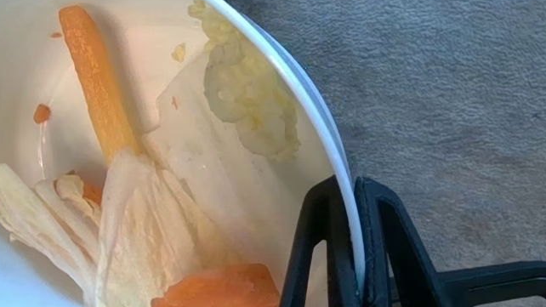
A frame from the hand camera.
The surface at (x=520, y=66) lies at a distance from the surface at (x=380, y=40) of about 17.8cm.
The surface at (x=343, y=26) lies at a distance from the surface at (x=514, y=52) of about 21.6cm.
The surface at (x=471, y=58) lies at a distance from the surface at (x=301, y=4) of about 22.5cm.
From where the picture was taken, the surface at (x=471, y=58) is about 69.2cm away.
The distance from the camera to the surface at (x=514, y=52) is 68.0cm.
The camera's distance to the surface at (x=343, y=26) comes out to 71.2cm.
